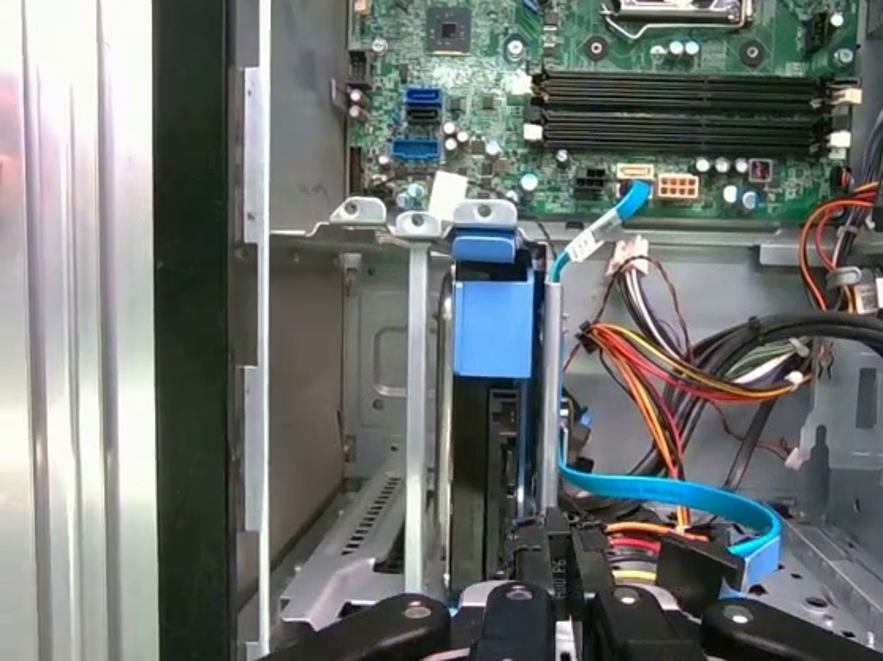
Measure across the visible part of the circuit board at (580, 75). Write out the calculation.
Actual size ≈ 24.5 cm
Endpoints: (352, 75), (853, 75)
Apparent size = 853 − 352 = 501 px
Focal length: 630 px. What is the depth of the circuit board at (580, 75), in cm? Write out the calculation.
Distance = focal length × actual size / apparent size = 630 × 24.5 / 501 = 30.8 cm
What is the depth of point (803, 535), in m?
0.307
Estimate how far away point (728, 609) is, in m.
0.111
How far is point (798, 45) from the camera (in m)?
0.303
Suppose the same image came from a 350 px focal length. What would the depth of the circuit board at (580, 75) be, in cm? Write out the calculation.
Distance = focal length × actual size / apparent size = 350 × 24.5 / 501 = 17.1 cm
